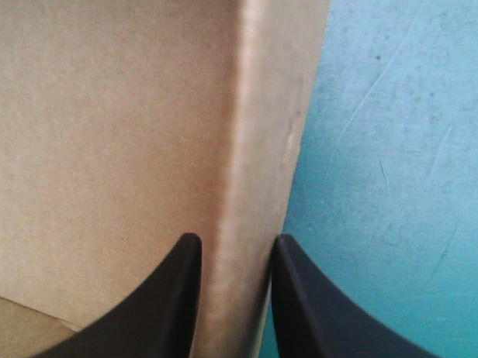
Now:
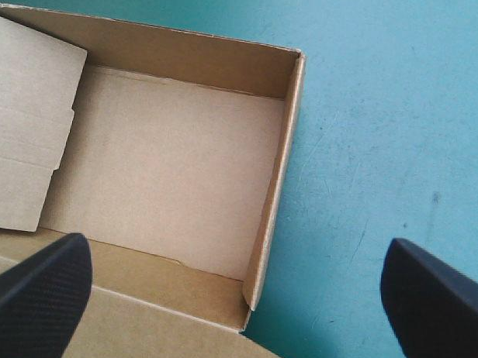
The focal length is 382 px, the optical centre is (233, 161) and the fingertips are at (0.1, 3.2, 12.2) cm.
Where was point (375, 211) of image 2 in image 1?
[470, 216]
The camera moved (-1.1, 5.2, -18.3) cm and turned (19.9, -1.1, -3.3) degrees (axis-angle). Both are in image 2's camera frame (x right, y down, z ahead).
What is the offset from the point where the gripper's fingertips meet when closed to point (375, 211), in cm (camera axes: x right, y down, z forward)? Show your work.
Same point in image 1: (470, 216)
Lens distortion: small
Corrected for the turn = (470, 216) rotated by (-19.9, 1.1, 3.3) degrees = (504, 384)
Disparity in y = 384 − 211 = 173 px
Pixels from centre = 384 − 161 = 223 px
Depth = (focal length × move down − pixels from centre × move ahead) / disparity = (382 × 5.2 − 223 × (-18.3)) / 173 = (1986.4 − (-4080.9)) / 173 = 6067.3 / 173 = 35.1 cm
Right of the camera = (x − centre x) × depth / focal length = (375 − 233) × 35.1 / 382 = 13.0 cm
Down from the camera = (y − centre y) × depth / focal length = (211 − 161) × 35.1 / 382 = 4.6 cm
Offset = (right, down, depth) − fingertips = (13.0, 4.6, 35.1) − (0.1, 3.2, 12.2) = (12.9, 1.4, 22.9) cm
Between the fingers? no
